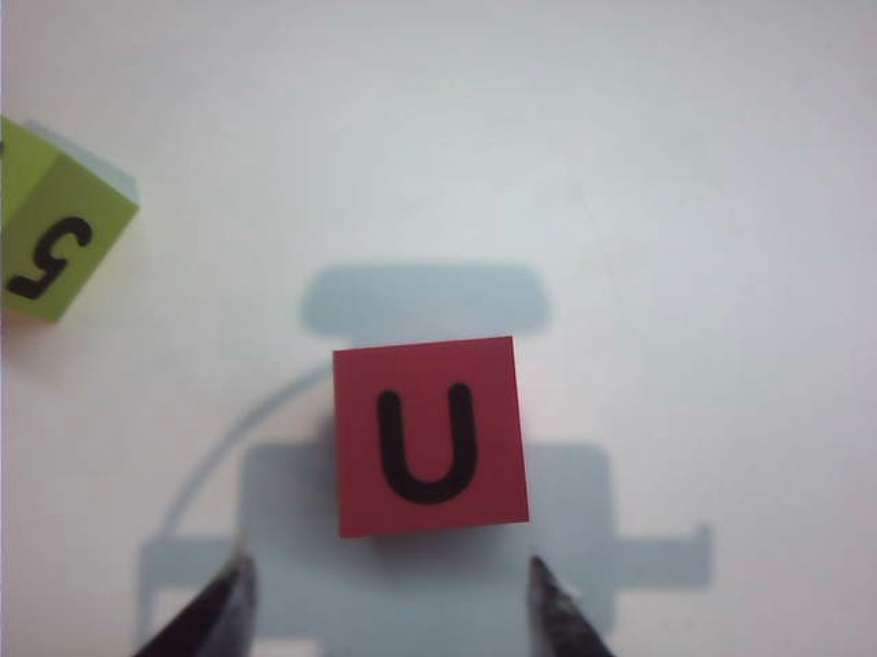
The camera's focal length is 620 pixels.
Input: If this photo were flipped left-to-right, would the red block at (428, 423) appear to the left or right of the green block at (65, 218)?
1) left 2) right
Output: 1
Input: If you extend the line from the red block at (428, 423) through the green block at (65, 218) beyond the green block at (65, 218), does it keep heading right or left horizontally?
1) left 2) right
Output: 1
